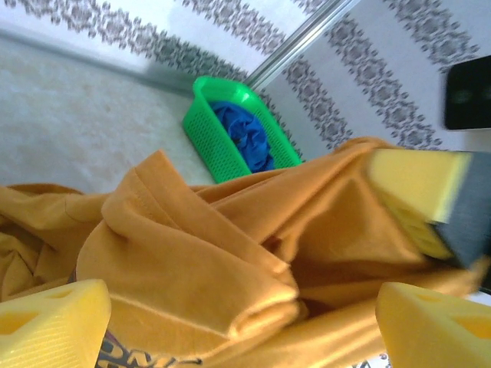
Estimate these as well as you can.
Q: How much approach distance remains between the fingertips and the cloth at column 259, row 270?
1. 3 centimeters
2. 6 centimeters
A: 1
Q: Gripper pointing at the cloth at column 259, row 270 with under 4 centimeters of offset from its axis?
1. Yes
2. No
A: 1
